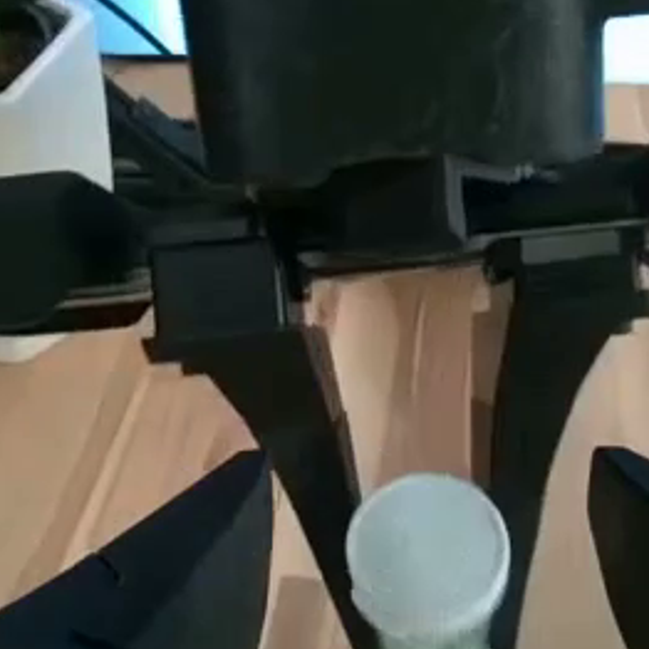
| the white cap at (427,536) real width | 1.0 in. |
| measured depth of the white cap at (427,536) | 5.0 in. |
